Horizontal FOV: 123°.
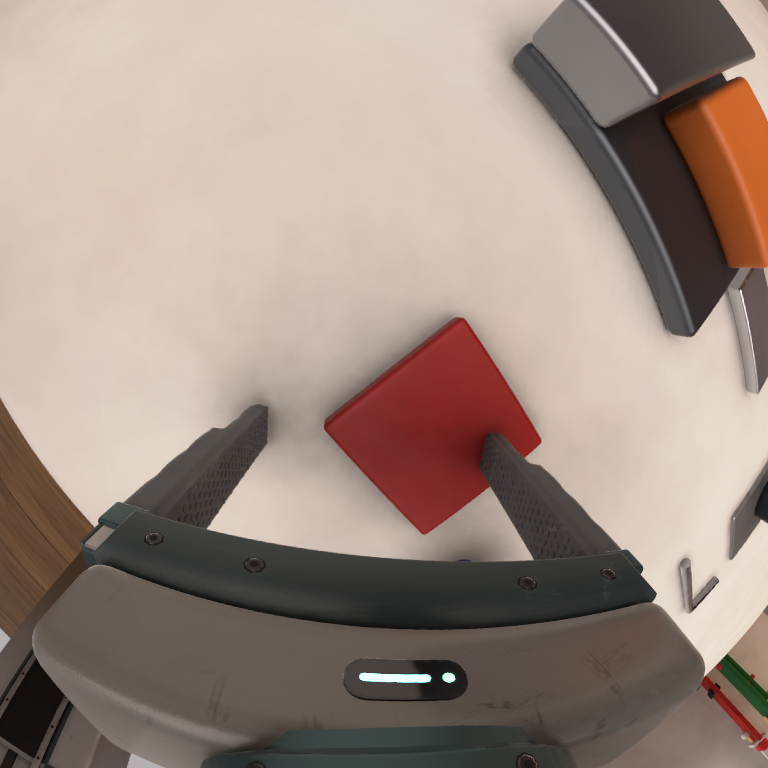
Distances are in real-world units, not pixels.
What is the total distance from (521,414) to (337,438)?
0.11 meters

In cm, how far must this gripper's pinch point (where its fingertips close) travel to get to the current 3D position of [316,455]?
3.9

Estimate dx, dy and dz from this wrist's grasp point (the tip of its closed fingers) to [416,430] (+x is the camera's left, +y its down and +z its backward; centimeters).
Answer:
(-2.3, -0.6, 0.5)

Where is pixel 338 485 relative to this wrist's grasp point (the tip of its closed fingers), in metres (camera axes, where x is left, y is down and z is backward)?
(0.024, 0.031, -0.012)

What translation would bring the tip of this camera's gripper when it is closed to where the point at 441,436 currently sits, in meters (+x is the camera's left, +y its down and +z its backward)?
(-0.037, -0.002, 0.002)

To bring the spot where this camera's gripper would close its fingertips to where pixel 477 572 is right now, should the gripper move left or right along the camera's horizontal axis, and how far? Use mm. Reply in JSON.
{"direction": "right", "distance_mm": 25}

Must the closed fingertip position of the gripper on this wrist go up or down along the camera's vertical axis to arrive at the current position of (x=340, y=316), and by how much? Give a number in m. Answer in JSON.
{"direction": "up", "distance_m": 0.070}

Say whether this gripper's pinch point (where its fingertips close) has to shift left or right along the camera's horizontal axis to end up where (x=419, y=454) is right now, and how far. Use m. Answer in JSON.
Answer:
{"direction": "right", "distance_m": 0.025}

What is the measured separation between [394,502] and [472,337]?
0.353 ft

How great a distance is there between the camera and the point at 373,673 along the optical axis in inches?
1.64

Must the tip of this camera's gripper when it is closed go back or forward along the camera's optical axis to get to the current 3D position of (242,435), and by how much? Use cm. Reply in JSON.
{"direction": "back", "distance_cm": 4.9}

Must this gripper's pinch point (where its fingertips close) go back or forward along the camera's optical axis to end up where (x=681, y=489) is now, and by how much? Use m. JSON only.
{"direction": "forward", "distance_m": 0.069}

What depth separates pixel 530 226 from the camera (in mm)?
199

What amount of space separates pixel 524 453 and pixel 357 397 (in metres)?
0.11

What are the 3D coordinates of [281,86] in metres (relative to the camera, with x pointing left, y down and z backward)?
(0.063, -0.183, -0.160)

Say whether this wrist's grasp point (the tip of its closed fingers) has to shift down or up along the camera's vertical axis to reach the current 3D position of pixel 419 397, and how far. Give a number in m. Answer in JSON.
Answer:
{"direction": "up", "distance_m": 0.025}

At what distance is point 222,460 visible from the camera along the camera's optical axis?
132mm

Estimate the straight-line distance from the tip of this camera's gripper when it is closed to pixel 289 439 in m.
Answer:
0.05

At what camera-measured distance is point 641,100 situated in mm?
115

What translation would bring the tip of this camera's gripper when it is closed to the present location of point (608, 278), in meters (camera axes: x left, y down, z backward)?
(-0.165, -0.108, -0.008)
